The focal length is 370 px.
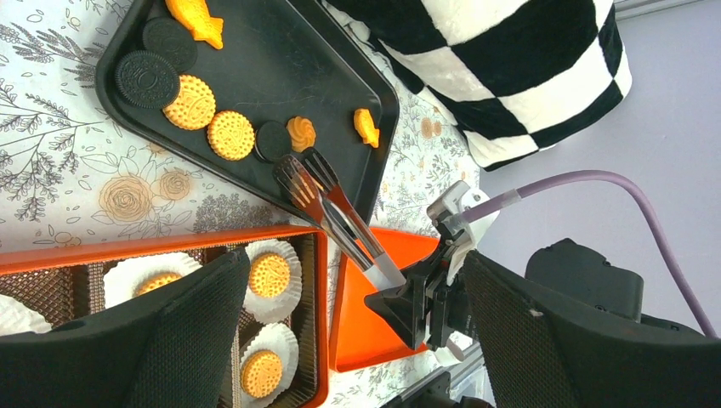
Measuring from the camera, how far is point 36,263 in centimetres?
21.9

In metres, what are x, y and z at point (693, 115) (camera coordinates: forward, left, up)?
(0.667, -0.610, 0.171)

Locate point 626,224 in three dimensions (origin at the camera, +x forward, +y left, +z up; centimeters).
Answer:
(73.3, -53.4, -3.4)

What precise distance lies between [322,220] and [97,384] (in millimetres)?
323

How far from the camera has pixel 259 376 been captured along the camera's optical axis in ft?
1.278

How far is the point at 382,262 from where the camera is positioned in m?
0.379

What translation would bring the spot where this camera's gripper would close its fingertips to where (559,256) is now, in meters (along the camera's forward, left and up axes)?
(0.098, -0.136, -0.014)

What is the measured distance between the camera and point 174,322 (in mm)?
88

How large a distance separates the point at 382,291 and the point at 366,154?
8.96 inches

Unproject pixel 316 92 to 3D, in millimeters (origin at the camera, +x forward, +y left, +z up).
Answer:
(456, 57, 145)

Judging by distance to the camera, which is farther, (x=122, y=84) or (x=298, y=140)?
(x=298, y=140)

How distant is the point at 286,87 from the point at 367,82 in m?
0.144

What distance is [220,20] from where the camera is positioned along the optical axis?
34.8 cm

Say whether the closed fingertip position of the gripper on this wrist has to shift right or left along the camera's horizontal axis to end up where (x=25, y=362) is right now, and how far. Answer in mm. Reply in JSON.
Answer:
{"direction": "left", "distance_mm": 44}

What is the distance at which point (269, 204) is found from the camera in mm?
412

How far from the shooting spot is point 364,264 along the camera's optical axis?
37.4 centimetres

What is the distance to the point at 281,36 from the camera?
411mm

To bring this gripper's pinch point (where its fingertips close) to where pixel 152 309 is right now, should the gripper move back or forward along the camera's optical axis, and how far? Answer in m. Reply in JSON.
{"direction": "back", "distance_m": 0.065}

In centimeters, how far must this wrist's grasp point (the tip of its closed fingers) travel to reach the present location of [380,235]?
42.2

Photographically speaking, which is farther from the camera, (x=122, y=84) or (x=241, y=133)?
(x=241, y=133)

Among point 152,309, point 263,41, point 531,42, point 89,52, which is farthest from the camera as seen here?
point 531,42

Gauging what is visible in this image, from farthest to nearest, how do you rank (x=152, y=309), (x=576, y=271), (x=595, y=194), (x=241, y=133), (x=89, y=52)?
(x=595, y=194) > (x=241, y=133) > (x=89, y=52) > (x=576, y=271) > (x=152, y=309)

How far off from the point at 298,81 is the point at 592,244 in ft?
2.285

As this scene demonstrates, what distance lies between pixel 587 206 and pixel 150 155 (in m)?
0.812

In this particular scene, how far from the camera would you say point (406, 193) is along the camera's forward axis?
62.2cm

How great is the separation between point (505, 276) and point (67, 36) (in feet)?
1.116

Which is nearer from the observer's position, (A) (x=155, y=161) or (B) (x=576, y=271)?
(B) (x=576, y=271)
